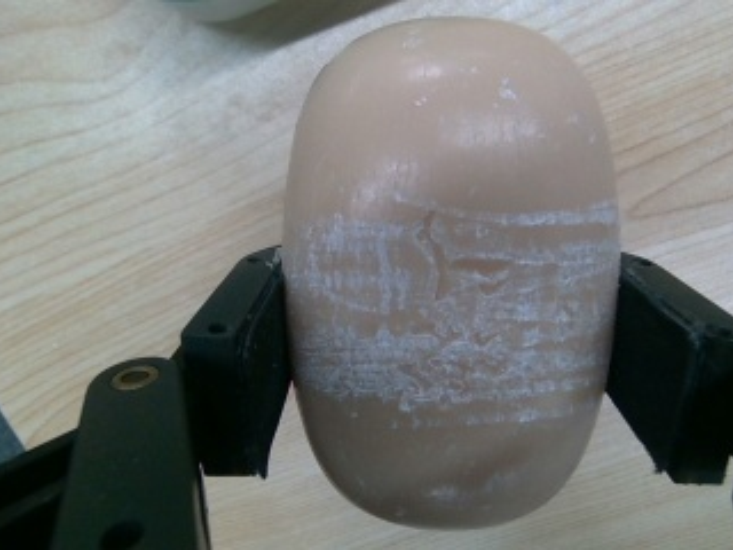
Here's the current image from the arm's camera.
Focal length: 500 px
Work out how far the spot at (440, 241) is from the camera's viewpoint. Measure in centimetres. 6.4
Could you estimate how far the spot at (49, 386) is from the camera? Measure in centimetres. 17.0
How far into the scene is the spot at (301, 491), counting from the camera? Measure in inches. 6.7
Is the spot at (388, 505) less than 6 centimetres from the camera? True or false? False.
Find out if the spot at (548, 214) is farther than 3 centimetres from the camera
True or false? True.
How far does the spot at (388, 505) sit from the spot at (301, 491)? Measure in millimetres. 102
